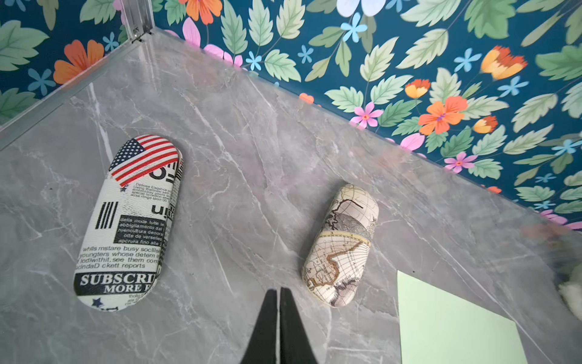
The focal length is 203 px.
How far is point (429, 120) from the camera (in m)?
0.40
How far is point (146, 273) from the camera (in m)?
0.18
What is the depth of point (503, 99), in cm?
34.7
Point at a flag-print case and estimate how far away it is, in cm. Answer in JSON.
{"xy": [128, 221], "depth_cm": 18.4}
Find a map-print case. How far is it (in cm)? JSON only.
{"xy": [342, 246], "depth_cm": 23.6}
